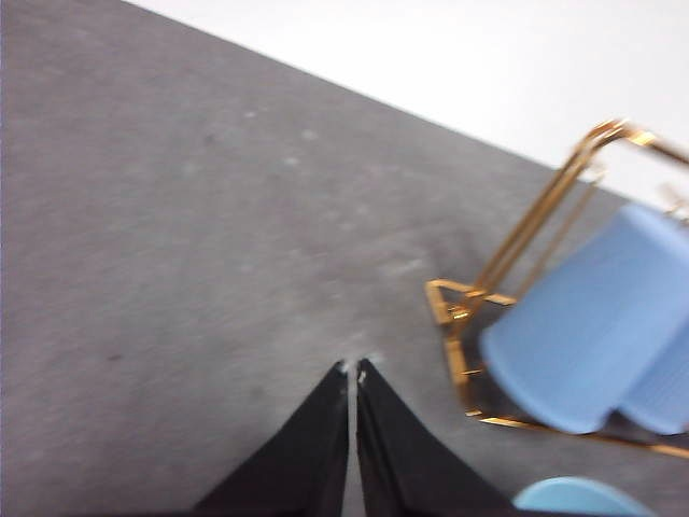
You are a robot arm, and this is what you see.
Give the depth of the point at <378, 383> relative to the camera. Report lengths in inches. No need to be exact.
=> Approximately 4in.
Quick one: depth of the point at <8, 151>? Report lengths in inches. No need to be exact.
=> Approximately 13in.
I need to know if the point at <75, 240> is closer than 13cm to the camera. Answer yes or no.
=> No.
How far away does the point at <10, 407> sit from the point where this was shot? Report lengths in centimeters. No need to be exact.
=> Approximately 21cm.
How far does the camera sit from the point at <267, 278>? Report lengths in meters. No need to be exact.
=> Approximately 0.34m.
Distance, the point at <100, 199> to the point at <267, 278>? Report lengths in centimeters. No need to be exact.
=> Approximately 12cm.
